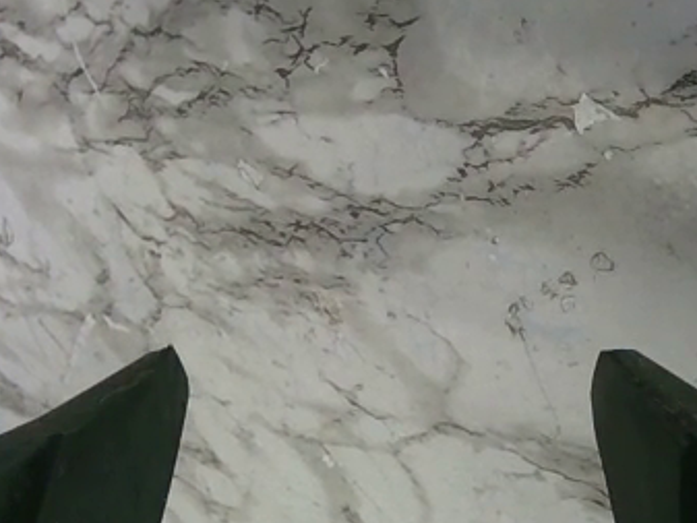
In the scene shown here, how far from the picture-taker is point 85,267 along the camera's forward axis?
0.379 meters

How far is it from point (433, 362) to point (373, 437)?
0.055m

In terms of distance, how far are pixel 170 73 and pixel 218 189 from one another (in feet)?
0.133

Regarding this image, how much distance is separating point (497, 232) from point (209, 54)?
0.105 metres

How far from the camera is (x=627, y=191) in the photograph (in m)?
0.177

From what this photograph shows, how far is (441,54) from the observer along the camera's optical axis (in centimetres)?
19.3

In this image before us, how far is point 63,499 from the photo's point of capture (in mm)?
101

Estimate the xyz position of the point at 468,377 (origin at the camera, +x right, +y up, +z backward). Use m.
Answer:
(0.036, -0.035, -0.243)

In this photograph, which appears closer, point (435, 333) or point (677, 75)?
point (677, 75)

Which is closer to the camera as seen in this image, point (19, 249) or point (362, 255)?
point (362, 255)

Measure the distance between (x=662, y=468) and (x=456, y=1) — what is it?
117mm

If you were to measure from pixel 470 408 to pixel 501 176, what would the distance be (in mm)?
84

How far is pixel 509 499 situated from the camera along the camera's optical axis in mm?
259

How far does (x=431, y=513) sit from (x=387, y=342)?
0.075 m

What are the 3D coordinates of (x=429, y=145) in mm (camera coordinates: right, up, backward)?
(21, 30, -209)

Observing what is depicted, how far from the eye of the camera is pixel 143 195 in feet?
1.034

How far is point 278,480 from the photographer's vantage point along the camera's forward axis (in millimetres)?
361

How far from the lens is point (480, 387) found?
242 mm

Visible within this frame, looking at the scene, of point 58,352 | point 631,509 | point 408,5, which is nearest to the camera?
point 631,509

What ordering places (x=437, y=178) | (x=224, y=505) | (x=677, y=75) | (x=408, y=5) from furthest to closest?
(x=224, y=505), (x=437, y=178), (x=408, y=5), (x=677, y=75)

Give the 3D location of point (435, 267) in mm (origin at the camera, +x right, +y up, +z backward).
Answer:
(25, -2, -230)

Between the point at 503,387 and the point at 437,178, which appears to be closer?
the point at 437,178

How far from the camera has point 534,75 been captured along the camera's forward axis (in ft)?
0.586
